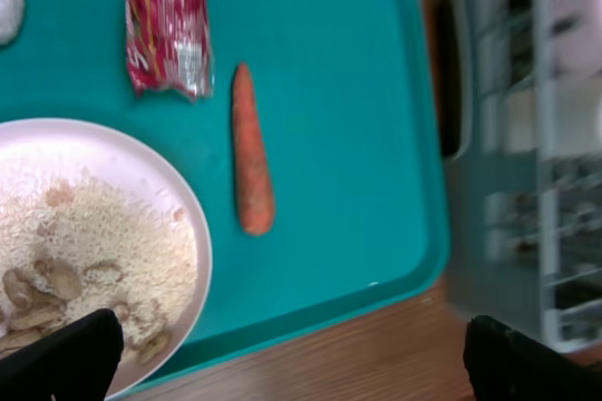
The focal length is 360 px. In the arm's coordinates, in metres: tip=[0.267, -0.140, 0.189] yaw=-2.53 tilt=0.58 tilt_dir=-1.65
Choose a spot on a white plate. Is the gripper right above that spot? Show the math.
White plate: pixel (120, 160)
Spot straight below the gripper: (196, 242)
Gap right in the picture: about -0.050 m
Gap up in the picture: about 0.057 m
Picture right, in the arm's axes = (cos(yaw), sin(yaw)) = (cos(-2.53), sin(-2.53)) = (-0.819, -0.574)
Picture up, in the arm's axes = (-sin(yaw), cos(yaw)) = (0.574, -0.819)
Move = gap right * picture right + gap up * picture up = -0.050 * (-0.819, -0.574) + 0.057 * (0.574, -0.819) = (0.074, -0.018) m
Goal = tip + move = (0.267, -0.140) + (0.074, -0.018) = (0.341, -0.158) m
Length of the move = sqrt(0.074^2 + (-0.018)^2) = 0.076 m
Lined up (within 0.02 m)? 0.076 >= 0.02, so no
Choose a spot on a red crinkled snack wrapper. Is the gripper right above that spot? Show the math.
Red crinkled snack wrapper: pixel (171, 56)
Spot straight below the gripper: (196, 242)
Gap right in the picture: about -0.018 m
Gap up in the picture: about 0.133 m
Picture right, in the arm's axes = (cos(yaw), sin(yaw)) = (cos(-2.53), sin(-2.53)) = (-0.819, -0.574)
Picture up, in the arm's axes = (-sin(yaw), cos(yaw)) = (0.574, -0.819)
Move = gap right * picture right + gap up * picture up = -0.018 * (-0.819, -0.574) + 0.133 * (0.574, -0.819) = (0.091, -0.099) m
Goal = tip + move = (0.267, -0.140) + (0.091, -0.099) = (0.358, -0.239) m
Length of the move = sqrt(0.091^2 + (-0.099)^2) = 0.134 m
Lined up (within 0.02 m)? 0.134 >= 0.02, so no
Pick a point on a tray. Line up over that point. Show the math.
Tray: pixel (351, 252)
Spot straight below the gripper: (196, 242)
Gap right in the picture: about 0.139 m
Gap up in the picture: about -0.017 m
Picture right, in the arm's axes = (cos(yaw), sin(yaw)) = (cos(-2.53), sin(-2.53)) = (-0.819, -0.574)
Picture up, in the arm's axes = (-sin(yaw), cos(yaw)) = (0.574, -0.819)
Move = gap right * picture right + gap up * picture up = 0.139 * (-0.819, -0.574) + (-0.017) * (0.574, -0.819) = (-0.124, -0.066) m
Goal = tip + move = (0.267, -0.140) + (-0.124, -0.066) = (0.143, -0.206) m
Length of the move = sqrt((-0.124)^2 + (-0.066)^2) = 0.140 m
Already lined up (within 0.02 m)? 0.140 >= 0.02, so no
